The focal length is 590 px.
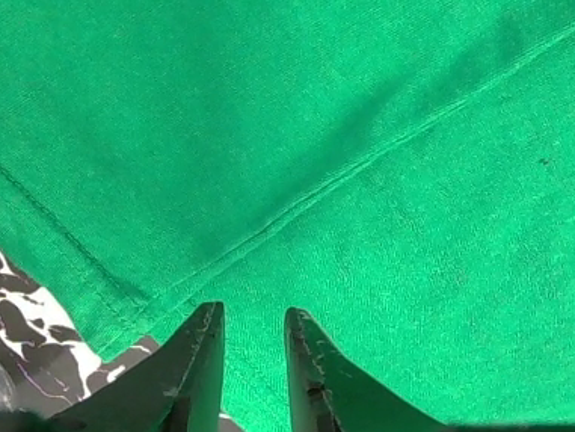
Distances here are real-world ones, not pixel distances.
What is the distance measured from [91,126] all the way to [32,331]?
3.27 inches

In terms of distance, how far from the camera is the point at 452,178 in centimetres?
16.0

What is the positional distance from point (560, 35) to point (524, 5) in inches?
0.42

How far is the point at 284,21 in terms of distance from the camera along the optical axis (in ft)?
0.460

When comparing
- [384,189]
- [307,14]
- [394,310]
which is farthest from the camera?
[394,310]

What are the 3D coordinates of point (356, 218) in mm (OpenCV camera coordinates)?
(19, 1, 167)

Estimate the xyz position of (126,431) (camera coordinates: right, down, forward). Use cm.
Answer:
(-1.9, 2.6, 6.8)

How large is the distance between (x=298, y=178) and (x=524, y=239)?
0.066 m

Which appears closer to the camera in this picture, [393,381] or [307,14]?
[307,14]

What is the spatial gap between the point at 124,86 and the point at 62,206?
0.041 m

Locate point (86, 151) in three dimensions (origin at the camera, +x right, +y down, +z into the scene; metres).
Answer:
(-0.054, -0.017, 0.158)

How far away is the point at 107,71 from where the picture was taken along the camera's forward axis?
0.483 feet

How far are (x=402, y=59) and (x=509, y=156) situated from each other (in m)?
0.039

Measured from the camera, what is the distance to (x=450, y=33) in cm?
14.0

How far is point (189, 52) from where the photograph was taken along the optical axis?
0.144 meters

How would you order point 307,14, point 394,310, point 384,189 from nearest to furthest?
point 307,14, point 384,189, point 394,310

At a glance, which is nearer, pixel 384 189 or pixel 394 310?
pixel 384 189

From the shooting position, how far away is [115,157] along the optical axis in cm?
15.8

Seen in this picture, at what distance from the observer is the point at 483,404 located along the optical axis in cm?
20.0

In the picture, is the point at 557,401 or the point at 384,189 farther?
the point at 557,401

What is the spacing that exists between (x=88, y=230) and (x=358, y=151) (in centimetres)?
8.0

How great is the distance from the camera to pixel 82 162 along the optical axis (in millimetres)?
159

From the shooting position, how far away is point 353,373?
98 millimetres
